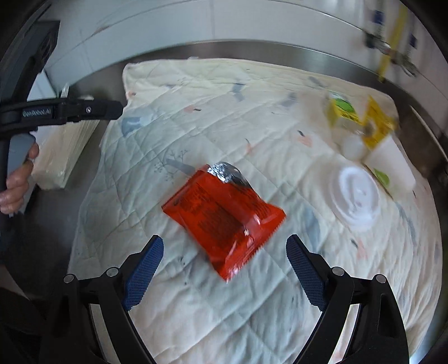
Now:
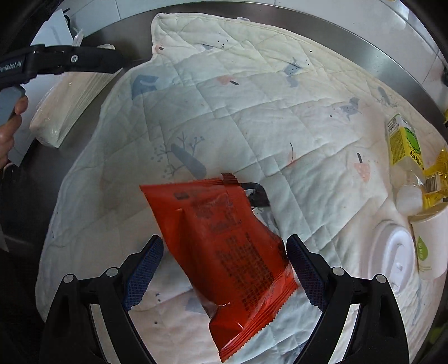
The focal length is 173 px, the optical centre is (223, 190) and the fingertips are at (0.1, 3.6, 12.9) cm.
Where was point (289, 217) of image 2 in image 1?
[257, 181]
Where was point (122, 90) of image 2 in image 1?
[113, 131]
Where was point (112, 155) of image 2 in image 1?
[121, 177]
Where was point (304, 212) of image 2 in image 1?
[267, 176]
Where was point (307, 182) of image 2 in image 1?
[264, 158]
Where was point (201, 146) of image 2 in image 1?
[187, 155]
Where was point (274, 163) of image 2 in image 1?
[238, 154]
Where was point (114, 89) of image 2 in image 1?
[107, 132]
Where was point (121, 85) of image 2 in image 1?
[112, 128]
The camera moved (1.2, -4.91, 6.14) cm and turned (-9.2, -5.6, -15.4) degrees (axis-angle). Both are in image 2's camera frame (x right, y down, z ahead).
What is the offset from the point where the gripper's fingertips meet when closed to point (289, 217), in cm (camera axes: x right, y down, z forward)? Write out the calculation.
Match in image 1: (257, 181)
Lens distortion: small
With the camera's turn undone = (257, 181) rotated by (9.2, 5.6, 15.4) degrees = (281, 165)
Parallax in y = 165 - 217 = -52 px
Pixels from centre = 165 - 190 = -25 px
Depth = (focal length · move down - pixels from centre · move ahead) / parallax = (173 · (-4.91) - (-25) · 6.14) / (-52) = (-849.43 - (-153.5)) / (-52) = -695.93 / (-52) = 13.4 cm
Right of the camera ≈ 5.5 cm
Down from the camera ≈ 2.2 cm
Offset = (right, down, depth) - fingertips = (5.5, 2.2, 13.4) - (0.1, 3.6, 12.9) = (5.4, -1.4, 0.5) cm
Between the fingers? no
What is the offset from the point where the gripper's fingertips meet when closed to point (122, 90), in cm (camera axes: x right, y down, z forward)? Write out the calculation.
Match in image 1: (113, 131)
Lens distortion: too large to triangulate
Depth ≈ 18.3 cm
Right of the camera ≈ -14.4 cm
Down from the camera ≈ -14.3 cm
Offset = (right, down, depth) - fingertips = (-14.4, -14.3, 18.3) - (0.1, 3.6, 12.9) = (-14.5, -17.9, 5.4) cm
Between the fingers? no
